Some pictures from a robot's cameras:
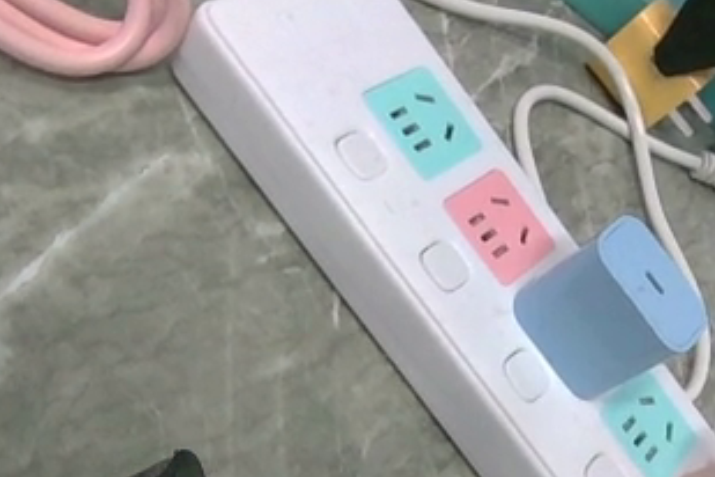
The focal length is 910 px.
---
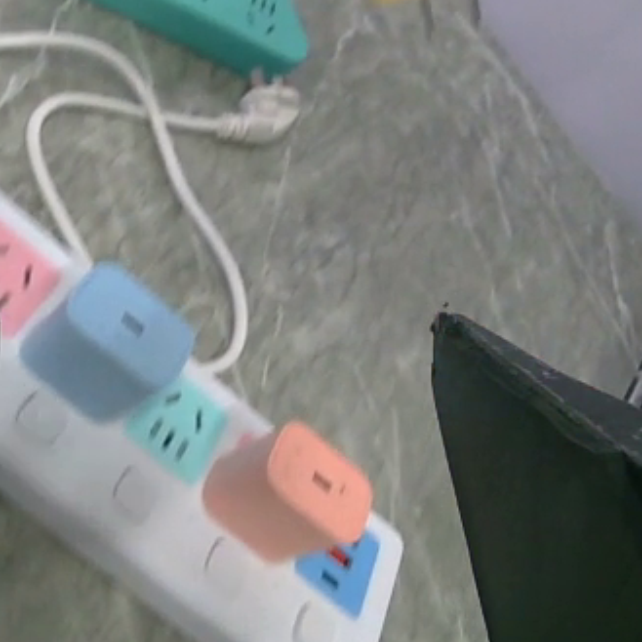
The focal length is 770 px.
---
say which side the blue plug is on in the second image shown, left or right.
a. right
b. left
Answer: b
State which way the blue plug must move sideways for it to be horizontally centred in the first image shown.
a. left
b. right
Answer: a
